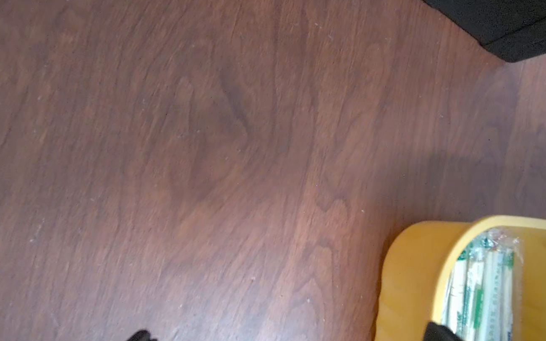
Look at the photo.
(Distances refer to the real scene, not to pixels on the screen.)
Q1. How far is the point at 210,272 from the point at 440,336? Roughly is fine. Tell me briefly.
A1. I get 13 centimetres.

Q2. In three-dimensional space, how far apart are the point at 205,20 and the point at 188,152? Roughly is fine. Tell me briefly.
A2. roughly 8 centimetres

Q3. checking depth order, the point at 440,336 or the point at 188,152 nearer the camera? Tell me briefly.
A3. The point at 440,336 is closer.

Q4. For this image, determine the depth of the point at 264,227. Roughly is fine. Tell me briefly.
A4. About 19 centimetres from the camera.

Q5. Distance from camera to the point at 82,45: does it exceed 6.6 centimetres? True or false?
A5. True.

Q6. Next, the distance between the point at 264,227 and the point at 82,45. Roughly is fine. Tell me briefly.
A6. Looks like 14 centimetres.

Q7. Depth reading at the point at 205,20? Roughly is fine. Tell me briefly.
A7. Maybe 18 centimetres.

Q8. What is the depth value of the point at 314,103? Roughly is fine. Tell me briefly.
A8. 20 centimetres.

